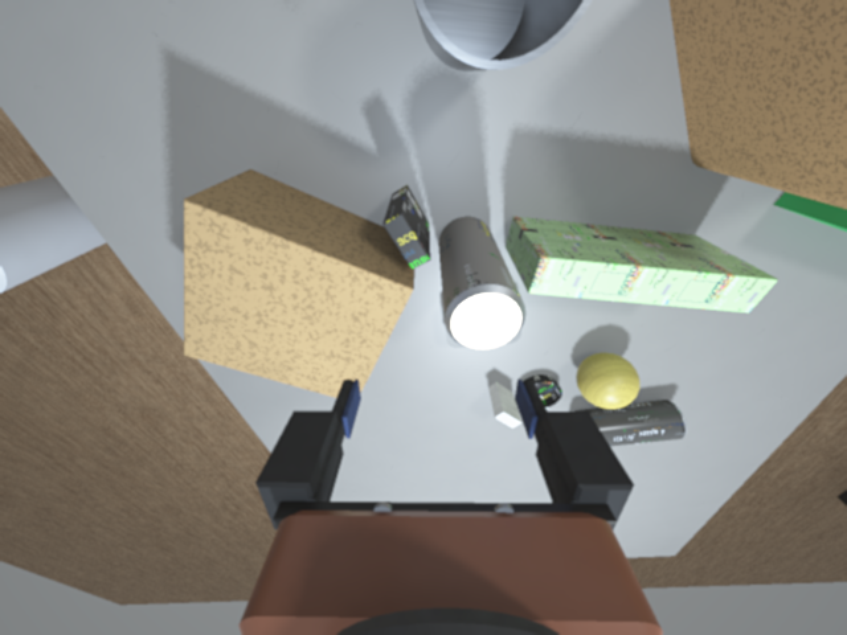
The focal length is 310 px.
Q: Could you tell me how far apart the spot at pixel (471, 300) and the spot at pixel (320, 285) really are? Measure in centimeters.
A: 11.4
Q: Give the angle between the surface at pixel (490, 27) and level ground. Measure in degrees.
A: 0
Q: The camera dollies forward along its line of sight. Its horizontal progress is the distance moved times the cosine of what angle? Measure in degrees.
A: 54
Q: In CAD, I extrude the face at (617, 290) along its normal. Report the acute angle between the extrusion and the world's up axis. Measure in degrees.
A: 0
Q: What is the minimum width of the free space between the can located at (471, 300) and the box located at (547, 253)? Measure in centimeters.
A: 1.4
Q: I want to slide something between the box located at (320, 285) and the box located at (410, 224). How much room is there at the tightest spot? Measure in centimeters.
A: 0.8
